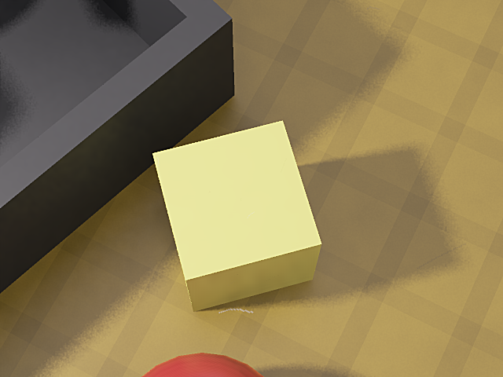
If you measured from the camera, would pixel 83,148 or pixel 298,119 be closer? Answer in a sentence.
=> Of the two, pixel 83,148 and pixel 298,119, the one nearest the camera is pixel 83,148.
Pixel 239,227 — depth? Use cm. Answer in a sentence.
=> Relative to the camera, pixel 239,227 sits at a depth of 38.6 centimeters.
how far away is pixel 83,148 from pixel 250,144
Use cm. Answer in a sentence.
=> From pixel 250,144 to pixel 83,148 it is 7.0 centimeters.
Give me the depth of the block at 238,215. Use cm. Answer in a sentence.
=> From where the picture was taken, the block at 238,215 is about 38.8 centimeters away.
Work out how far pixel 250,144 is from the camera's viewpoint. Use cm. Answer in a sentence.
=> In this image, the depth of pixel 250,144 is roughly 39.9 centimeters.
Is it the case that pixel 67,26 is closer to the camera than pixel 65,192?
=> Nope.
